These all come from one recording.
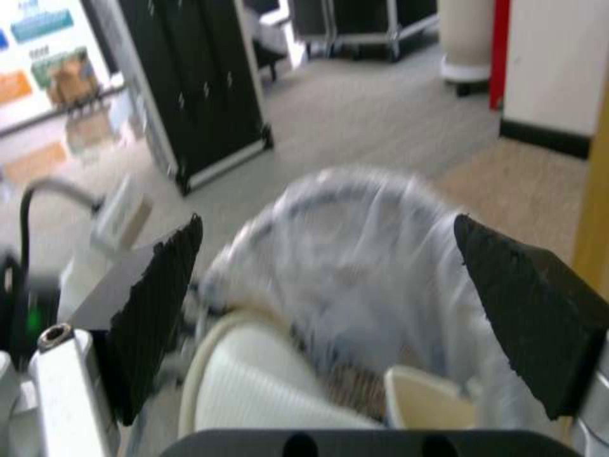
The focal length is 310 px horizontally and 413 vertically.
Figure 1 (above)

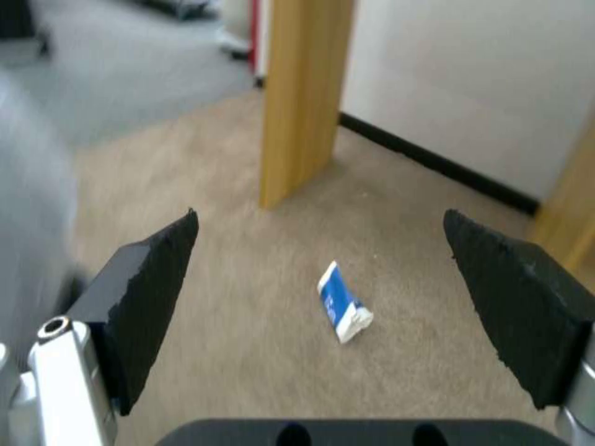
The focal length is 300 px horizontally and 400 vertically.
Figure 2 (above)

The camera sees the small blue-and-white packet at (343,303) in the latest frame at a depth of 57.3 cm.
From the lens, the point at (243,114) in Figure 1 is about 133.7 cm away.
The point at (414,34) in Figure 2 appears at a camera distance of 104.0 cm.
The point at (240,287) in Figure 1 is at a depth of 23.3 cm.
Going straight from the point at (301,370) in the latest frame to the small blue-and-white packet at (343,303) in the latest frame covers 12.5 cm.
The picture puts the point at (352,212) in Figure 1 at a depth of 23.9 cm.
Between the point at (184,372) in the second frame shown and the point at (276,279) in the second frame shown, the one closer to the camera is the point at (184,372) in the second frame shown.
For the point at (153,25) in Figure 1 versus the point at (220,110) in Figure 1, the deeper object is the point at (220,110) in Figure 1.
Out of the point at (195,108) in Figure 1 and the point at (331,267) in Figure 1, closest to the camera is the point at (331,267) in Figure 1.
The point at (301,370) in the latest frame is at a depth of 50.9 cm.
